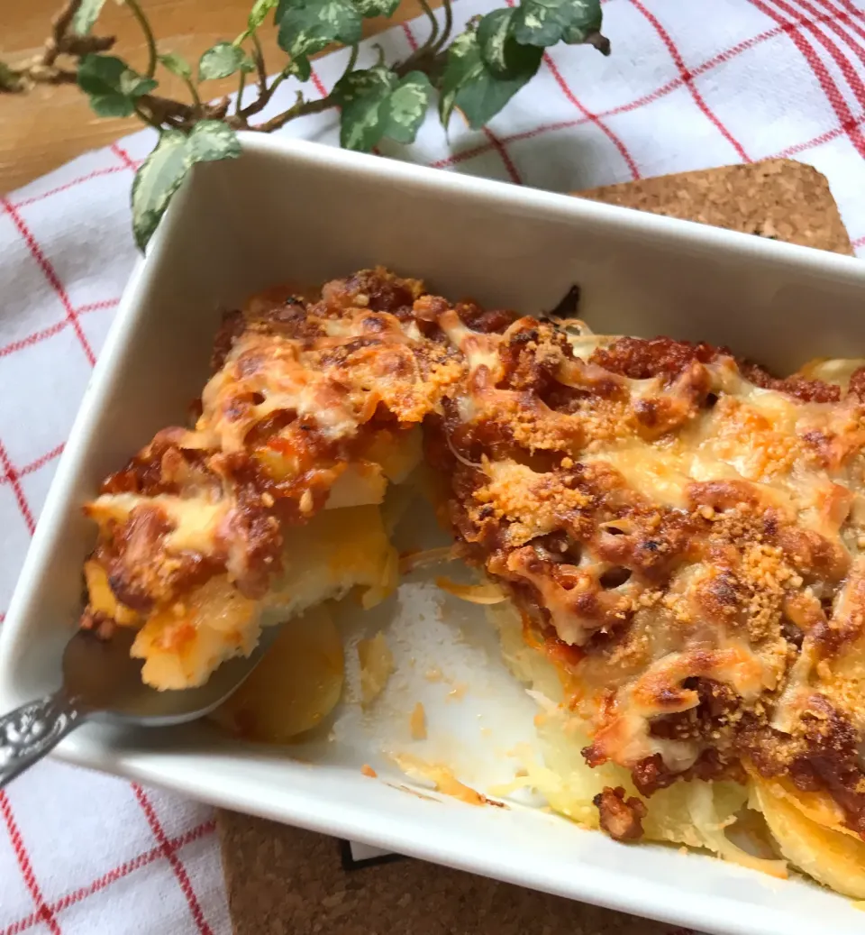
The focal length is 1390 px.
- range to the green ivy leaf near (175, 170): 38.6 cm
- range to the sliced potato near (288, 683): 40.8 cm
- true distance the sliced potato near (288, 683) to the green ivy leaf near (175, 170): 15.1 cm
